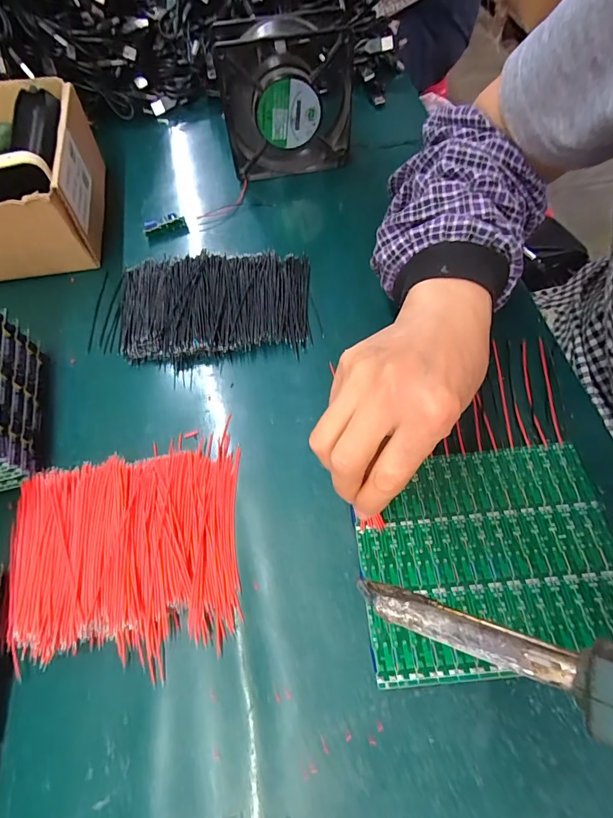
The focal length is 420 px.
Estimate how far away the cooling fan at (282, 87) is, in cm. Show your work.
Edges: (284, 13), (284, 176)
Real size ≈ 15.9 cm
Size in pixels = 176 - 13 = 163 px
Distance = focal length · real size / size in pixels = 420 · 15.9 / 163 = 41.0 cm
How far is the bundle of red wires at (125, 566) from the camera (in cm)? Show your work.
Edges: (153, 456), (153, 679)
Real size ≈ 14.2 cm
Size in pixels = 679 - 456 = 223 px
Distance = focal length · real size / size in pixels = 420 · 14.2 / 223 = 26.7 cm
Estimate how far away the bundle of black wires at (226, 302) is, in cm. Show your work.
Edges: (119, 308), (308, 308)
Real size ≈ 16.2 cm
Size in pixels = 308 - 119 = 189 px
Distance = focal length · real size / size in pixels = 420 · 16.2 / 189 = 36.0 cm
